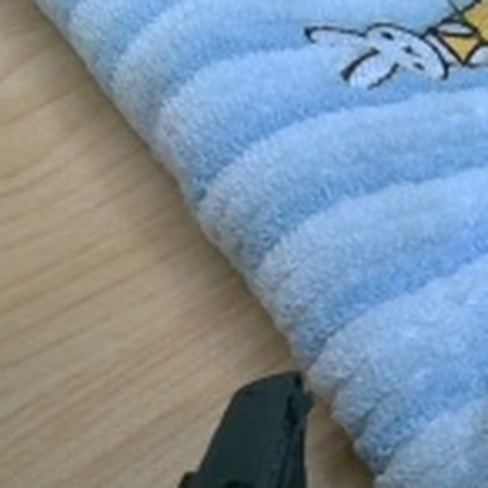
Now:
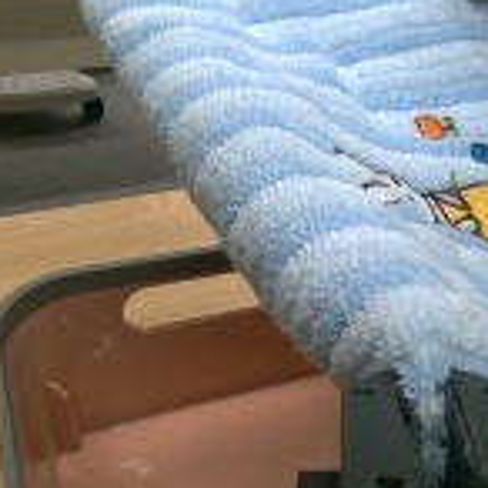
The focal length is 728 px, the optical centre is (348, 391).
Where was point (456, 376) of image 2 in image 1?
moved
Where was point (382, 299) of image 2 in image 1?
moved
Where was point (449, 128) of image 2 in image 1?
out of view
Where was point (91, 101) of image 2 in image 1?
out of view
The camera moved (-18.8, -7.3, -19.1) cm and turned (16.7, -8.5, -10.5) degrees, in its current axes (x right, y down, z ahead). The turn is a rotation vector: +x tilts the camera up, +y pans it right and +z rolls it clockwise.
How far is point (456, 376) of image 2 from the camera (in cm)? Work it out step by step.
In image 1: it moved, so can't triangulate
Depth ~ 11.0 cm
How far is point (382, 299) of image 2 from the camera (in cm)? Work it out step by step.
In image 1: it moved, so can't triangulate
Depth ~ 11.8 cm
